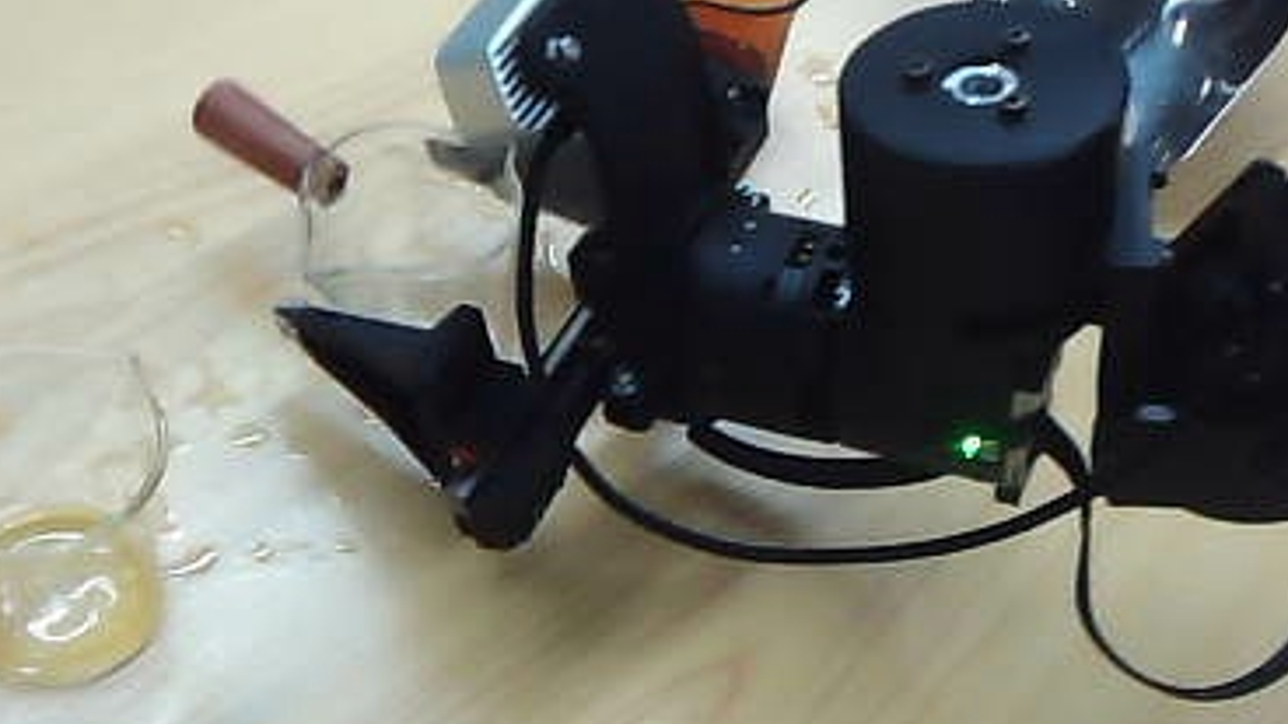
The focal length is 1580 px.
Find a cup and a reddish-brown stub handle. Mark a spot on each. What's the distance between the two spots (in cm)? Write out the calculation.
Cup: pixel (19, 459), depth ≈ 42.2 cm
Reddish-brown stub handle: pixel (236, 117), depth ≈ 46.0 cm
Gap in the image plane ≈ 10.9 cm
Depth gap = 46.0 - 42.2 = 3.8 cm
Total distance = √(gap in the image plane² + depth gap²) = √(10.9² + 3.8²) = 11.5 cm
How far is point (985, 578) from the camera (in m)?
0.462
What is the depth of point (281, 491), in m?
0.432
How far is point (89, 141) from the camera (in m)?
0.497
